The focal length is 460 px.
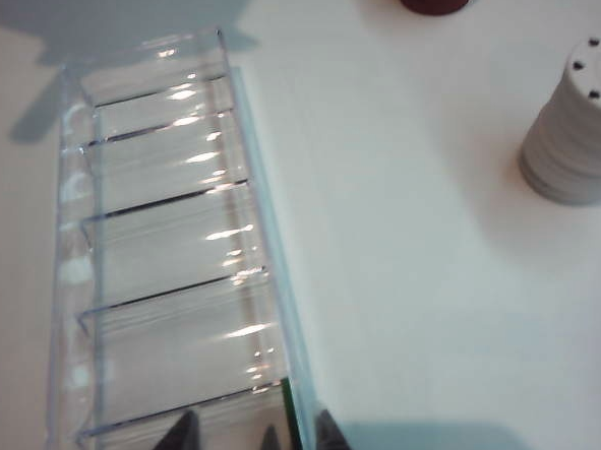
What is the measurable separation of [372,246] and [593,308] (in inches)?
3.14

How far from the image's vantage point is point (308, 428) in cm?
15.2

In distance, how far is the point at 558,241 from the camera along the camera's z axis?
177 millimetres

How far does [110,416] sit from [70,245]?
7.5 centimetres

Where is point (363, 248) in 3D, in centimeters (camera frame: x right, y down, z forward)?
(2.5, 0.9, 18.3)

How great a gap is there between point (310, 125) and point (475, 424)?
14.1cm

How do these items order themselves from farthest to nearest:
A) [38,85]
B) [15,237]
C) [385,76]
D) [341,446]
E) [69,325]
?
[38,85] > [385,76] > [15,237] > [69,325] > [341,446]

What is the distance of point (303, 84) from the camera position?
0.232m

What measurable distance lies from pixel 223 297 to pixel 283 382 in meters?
0.040

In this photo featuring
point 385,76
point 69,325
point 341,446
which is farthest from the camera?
point 385,76

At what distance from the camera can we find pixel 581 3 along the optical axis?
0.239 m

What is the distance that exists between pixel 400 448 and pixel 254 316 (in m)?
0.067

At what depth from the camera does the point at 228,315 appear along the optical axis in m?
0.175

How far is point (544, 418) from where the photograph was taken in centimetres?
14.7

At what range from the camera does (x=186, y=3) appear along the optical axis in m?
0.273

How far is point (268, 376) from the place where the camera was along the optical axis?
0.532 feet

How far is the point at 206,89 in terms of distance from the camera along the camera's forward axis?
0.236m

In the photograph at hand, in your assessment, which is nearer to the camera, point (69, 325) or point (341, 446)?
point (341, 446)

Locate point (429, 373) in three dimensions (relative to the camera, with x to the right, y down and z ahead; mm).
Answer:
(44, 51, 157)

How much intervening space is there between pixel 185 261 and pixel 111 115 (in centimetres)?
9.6

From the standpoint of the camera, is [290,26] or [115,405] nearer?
[115,405]

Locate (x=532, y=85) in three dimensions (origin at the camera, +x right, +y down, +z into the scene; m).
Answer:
(0.107, -0.064, 0.216)

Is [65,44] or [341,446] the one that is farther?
[65,44]
